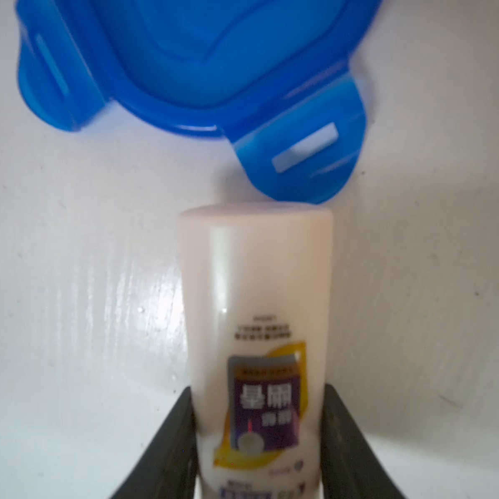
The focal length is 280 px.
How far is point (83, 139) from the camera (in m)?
0.087
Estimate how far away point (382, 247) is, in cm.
8.8
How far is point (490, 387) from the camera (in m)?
0.095
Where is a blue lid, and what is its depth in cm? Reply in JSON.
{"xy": [237, 70], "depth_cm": 7.5}
